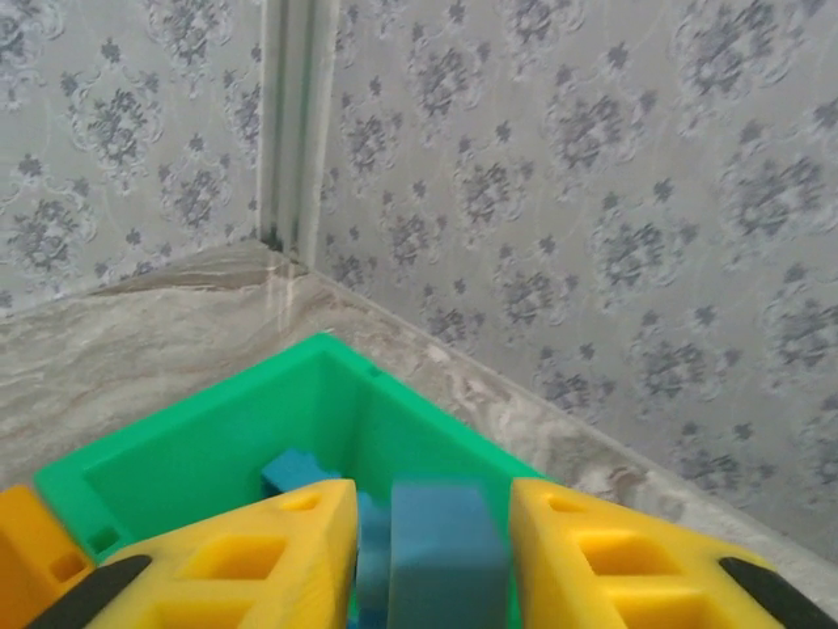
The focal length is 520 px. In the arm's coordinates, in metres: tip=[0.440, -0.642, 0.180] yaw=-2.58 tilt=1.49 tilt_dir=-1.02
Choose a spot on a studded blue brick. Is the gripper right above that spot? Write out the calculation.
Studded blue brick: at (449, 553)
Spot straight below the gripper: (432, 508)
Gap right in the picture: about 0.001 m
Gap up in the picture: about -0.014 m
Picture right, in the arm's axes = (cos(yaw), sin(yaw)) = (cos(-2.58), sin(-2.58)) = (-0.846, -0.533)
Picture up, in the arm's axes = (-sin(yaw), cos(yaw)) = (0.533, -0.846)
Move = gap right * picture right + gap up * picture up = 0.001 * (-0.846, -0.533) + (-0.014) * (0.533, -0.846) = (-0.008, 0.011) m
Target = tip + move = (0.440, -0.642) + (-0.008, 0.011) = (0.432, -0.631) m
Length of the move = sqrt((-0.008)^2 + 0.011^2) = 0.014 m
Lined up (within 0.02 m)? 0.014 < 0.02, so yes
